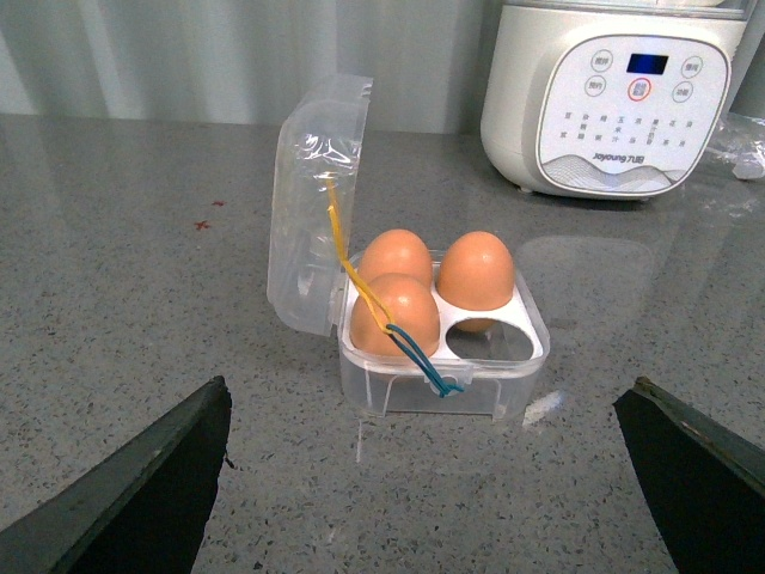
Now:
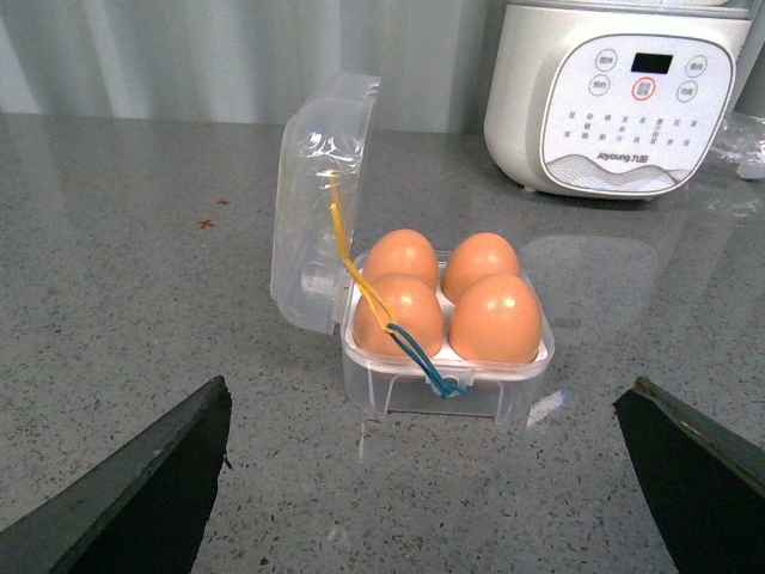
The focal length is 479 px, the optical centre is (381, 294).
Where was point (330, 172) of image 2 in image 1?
[327, 174]
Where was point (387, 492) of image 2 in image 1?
[382, 495]
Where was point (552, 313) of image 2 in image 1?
[548, 314]
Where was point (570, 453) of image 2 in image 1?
[566, 455]
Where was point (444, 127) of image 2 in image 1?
[440, 127]
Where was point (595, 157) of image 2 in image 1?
[592, 157]
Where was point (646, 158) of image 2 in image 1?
[642, 158]
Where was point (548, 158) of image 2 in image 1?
[544, 159]
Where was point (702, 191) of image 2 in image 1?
[698, 192]
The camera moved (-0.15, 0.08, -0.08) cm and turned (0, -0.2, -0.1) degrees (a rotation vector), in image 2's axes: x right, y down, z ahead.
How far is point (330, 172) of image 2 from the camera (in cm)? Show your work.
Same point in image 1: (327, 174)
Lens distortion: small
With the camera's turn undone = (327, 174) rotated by (0, 0.2, 0.1) degrees = (329, 174)
Disparity in y = 174 - 172 = 2 px, too small to triangulate
Depth by eye: about 16.4 cm
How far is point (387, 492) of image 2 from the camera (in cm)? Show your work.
Same point in image 1: (382, 495)
Lens distortion: small
With the camera's turn undone = (382, 495) rotated by (0, 0.2, 0.1) degrees = (383, 495)
Disparity in x = 383 - 387 = -4 px, too small to triangulate
Depth by eye: about 19.6 cm
